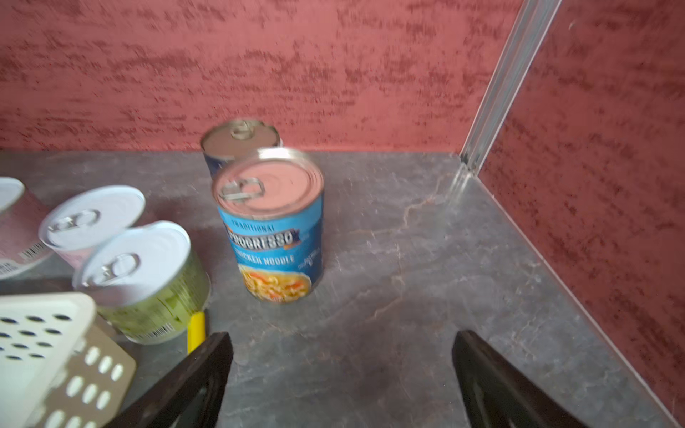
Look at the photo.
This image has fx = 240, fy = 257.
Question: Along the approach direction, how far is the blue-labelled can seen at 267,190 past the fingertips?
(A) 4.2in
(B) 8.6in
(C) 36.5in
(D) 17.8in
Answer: A

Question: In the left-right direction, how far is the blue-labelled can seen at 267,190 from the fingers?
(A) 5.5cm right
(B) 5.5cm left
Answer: B

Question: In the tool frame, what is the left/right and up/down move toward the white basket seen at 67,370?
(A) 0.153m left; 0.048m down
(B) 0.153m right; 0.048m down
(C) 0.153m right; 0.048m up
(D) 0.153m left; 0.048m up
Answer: A

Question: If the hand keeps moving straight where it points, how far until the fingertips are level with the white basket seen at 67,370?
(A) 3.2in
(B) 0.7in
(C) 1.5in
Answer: B

